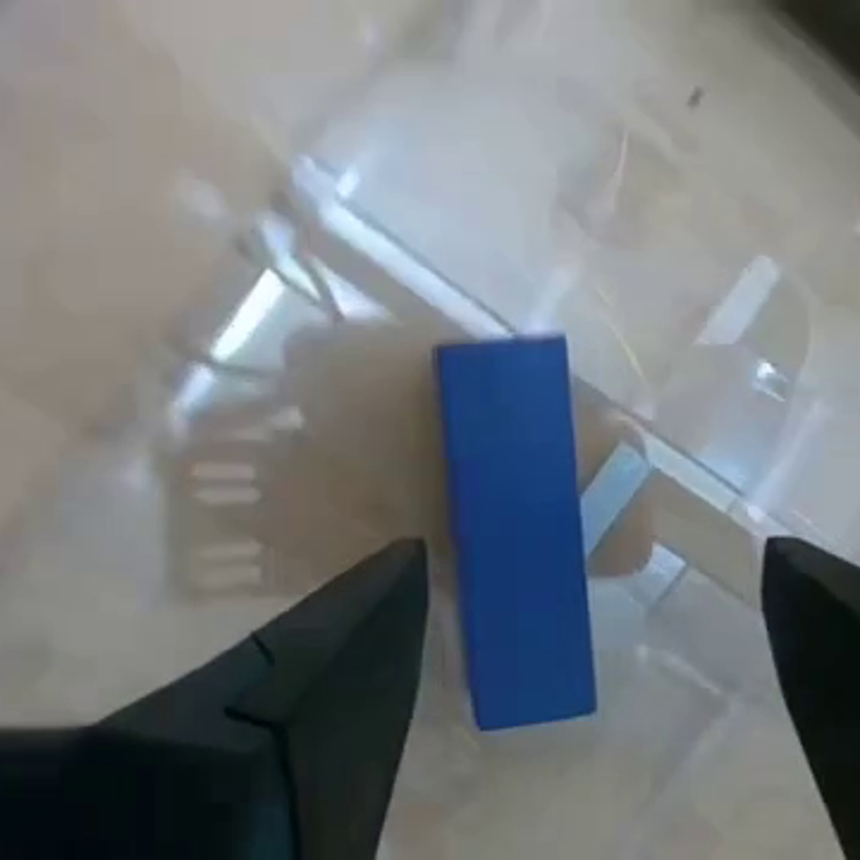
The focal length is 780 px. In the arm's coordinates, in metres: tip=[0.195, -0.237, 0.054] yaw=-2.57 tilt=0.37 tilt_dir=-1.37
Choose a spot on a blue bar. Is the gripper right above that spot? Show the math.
Blue bar: at (517, 531)
Where the gripper would land: (555, 531)
Gap right in the picture ≈ -0.007 m
Gap up in the picture ≈ 0.001 m
Picture right, in the arm's axes = (cos(yaw), sin(yaw)) = (cos(-2.57), sin(-2.57)) = (-0.841, -0.541)
Picture up, in the arm's axes = (-sin(yaw), cos(yaw)) = (0.541, -0.841)
Move = gap right × picture right + gap up × picture up = -0.007 × (-0.841, -0.541) + 0.001 × (0.541, -0.841) = (0.006, 0.003) m
Target = tip + move = (0.195, -0.237) + (0.006, 0.003) = (0.201, -0.234) m
Length of the move = √(0.006² + 0.003²) = 0.007 m
Lined up (within 0.02 m)? 0.007 < 0.02, so yes
